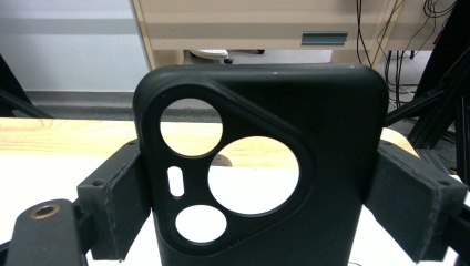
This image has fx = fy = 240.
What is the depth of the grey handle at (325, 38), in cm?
116.2
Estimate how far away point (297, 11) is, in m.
1.105
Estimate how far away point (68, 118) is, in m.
1.392
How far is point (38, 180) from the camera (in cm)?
25.2
